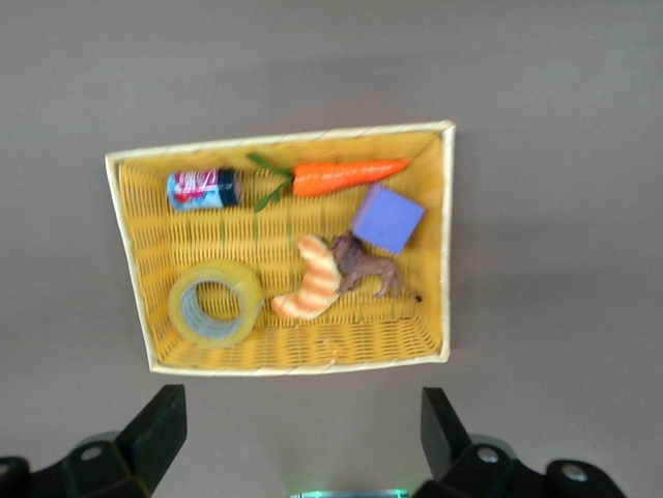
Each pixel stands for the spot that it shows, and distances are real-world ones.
Tell me the distance between the spot at (x=483, y=204) and the spot at (x=610, y=204). Round it. Don't use digits.

sixteen centimetres

What depth does the camera see the spot at (x=612, y=37) at? Round it. Don't use digits.

forty-six centimetres

Work out which of the spot at (x=181, y=37) and the spot at (x=125, y=320) is closer to the camera.

the spot at (x=181, y=37)

